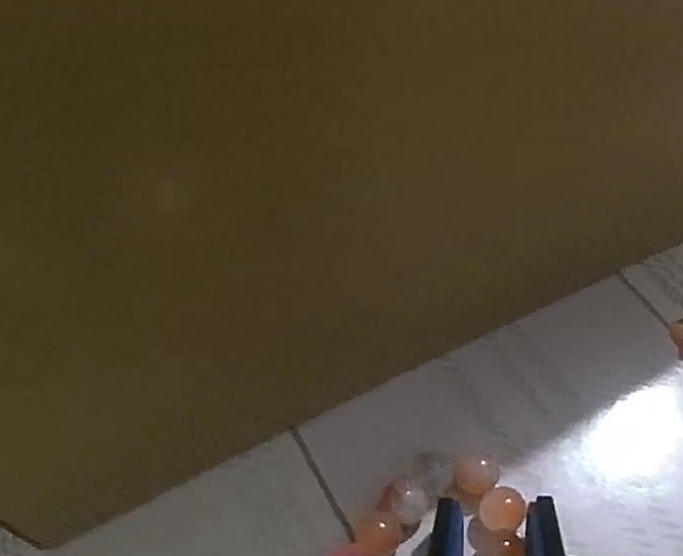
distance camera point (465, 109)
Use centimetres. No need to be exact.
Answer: 9
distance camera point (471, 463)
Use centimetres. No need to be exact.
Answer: 13
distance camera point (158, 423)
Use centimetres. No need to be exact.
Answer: 11
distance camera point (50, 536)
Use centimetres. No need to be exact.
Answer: 12
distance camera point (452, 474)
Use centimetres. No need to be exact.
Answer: 13
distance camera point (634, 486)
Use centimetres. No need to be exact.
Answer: 12
